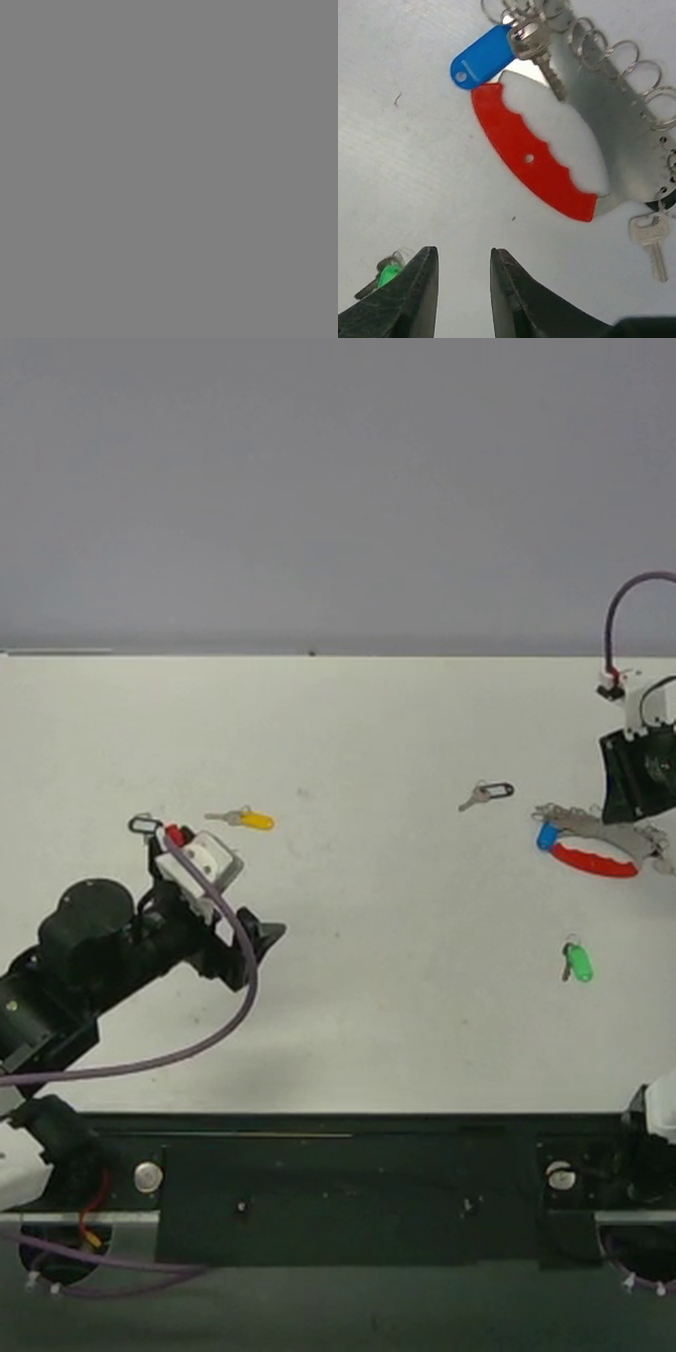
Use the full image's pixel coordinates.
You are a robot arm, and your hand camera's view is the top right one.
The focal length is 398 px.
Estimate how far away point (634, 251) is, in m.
0.27
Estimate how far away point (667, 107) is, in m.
0.24
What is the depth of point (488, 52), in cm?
23.9
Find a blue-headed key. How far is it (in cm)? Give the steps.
Position in the image: (483, 56)
Endpoints: (455, 82), (508, 40)
Size in pixels = √((508 - 455)² + (82 - 40)²) = 68 px
Actual size ≈ 4.1 cm
Depth = focal length · actual size / size in pixels = 398 · 4.1 / 68 = 24.0 cm
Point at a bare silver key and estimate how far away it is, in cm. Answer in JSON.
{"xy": [651, 244], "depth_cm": 27.0}
